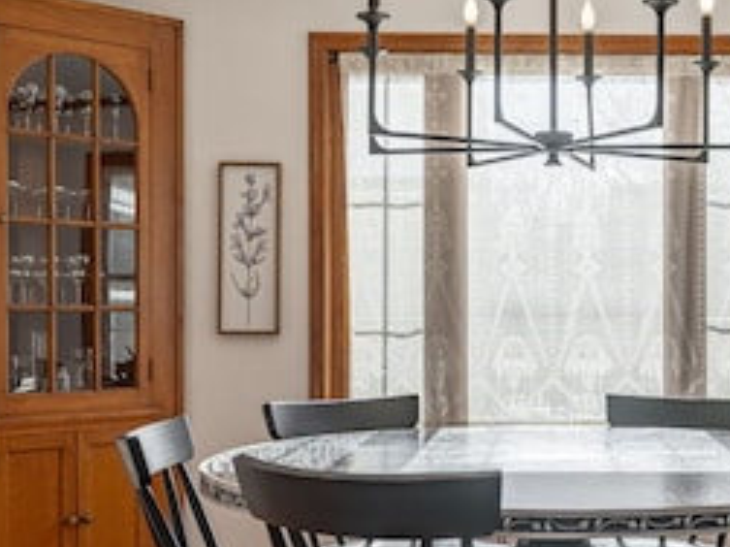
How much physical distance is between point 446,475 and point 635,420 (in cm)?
173

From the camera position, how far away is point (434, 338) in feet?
16.4

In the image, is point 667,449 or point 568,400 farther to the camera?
point 568,400

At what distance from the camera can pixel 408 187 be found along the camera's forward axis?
504 centimetres

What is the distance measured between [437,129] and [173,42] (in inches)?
40.4

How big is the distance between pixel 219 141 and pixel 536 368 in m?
1.47

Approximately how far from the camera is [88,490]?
15.7ft

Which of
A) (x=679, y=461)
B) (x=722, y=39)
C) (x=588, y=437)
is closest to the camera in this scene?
(x=679, y=461)

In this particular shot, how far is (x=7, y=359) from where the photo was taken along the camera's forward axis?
465cm

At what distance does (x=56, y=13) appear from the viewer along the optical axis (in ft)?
15.6

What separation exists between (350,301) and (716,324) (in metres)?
1.41

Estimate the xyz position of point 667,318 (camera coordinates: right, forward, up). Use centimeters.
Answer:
(115, 489, -17)

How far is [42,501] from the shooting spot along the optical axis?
15.3 ft

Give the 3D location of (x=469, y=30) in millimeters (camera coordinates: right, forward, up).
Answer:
(239, 2984, 549)

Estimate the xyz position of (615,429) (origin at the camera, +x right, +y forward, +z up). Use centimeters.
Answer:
(68, 350, -42)

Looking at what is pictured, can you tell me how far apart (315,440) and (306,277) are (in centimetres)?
189

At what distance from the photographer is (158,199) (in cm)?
501

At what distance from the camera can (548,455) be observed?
2.90 metres

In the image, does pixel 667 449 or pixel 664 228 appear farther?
pixel 664 228

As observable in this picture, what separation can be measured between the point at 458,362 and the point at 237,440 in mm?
886

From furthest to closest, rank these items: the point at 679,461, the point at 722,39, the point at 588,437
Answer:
the point at 722,39 → the point at 588,437 → the point at 679,461

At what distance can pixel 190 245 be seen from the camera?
5083 millimetres

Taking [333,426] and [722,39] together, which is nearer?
[333,426]
